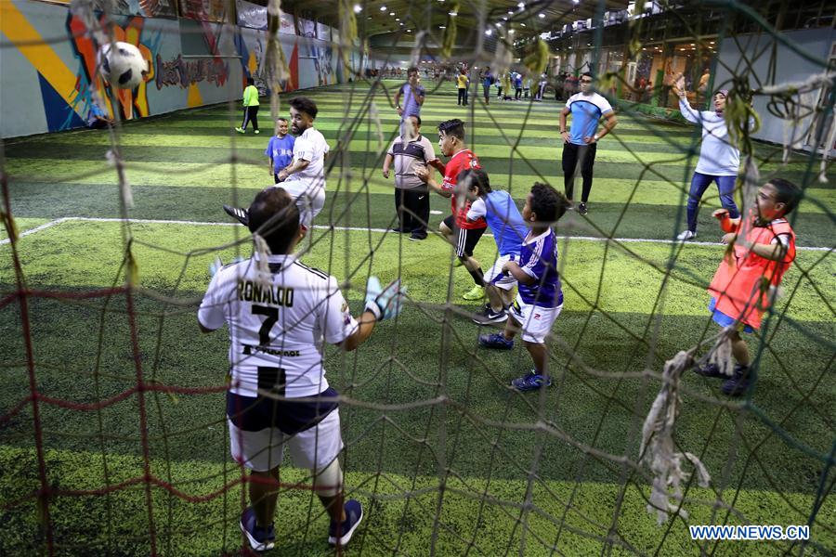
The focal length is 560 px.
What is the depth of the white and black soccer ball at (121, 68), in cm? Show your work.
Endpoints: (99, 66), (148, 66)
Real span ≈ 21.9 cm
Span in pixels = 148 - 99 = 49 px
Depth = focal length × real span / span in pixels = 560 × 21.9 / 49 = 250.3 cm
